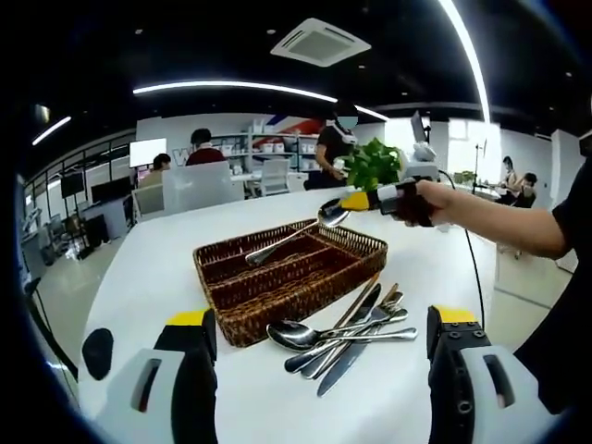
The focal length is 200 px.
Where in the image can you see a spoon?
[293,234]

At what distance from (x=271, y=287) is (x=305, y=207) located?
60.7 centimetres

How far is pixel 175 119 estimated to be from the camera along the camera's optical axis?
130.50 inches

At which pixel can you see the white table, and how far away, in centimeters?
(157,268), 35.9 centimeters

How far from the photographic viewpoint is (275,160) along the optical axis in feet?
8.474

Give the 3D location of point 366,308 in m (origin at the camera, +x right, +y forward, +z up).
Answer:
(0.082, 0.283, -0.127)

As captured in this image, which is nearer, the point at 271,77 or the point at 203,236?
the point at 203,236

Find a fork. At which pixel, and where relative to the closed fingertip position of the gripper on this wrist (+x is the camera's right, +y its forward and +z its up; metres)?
[376,314], offset (0.093, 0.129, -0.076)

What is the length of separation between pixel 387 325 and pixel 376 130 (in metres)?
6.281

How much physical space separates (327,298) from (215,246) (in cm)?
26.7

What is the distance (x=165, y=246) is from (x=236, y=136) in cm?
469.1

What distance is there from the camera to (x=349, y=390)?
15.3cm

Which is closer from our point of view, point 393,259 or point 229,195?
point 393,259

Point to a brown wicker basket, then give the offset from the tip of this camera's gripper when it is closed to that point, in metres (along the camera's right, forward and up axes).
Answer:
(242, 322), offset (-0.081, 0.073, -0.059)

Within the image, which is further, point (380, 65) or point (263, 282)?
point (380, 65)

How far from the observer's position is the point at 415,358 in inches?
7.09

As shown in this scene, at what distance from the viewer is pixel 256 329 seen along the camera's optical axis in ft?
0.702

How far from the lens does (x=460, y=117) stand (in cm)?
354.5

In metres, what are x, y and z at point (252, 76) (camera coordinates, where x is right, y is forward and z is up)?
(-1.117, 2.632, 2.738)

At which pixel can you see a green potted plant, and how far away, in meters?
(373, 163), 0.731 meters

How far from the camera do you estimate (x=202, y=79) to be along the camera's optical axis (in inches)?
86.06

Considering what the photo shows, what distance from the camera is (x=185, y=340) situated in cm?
6.3
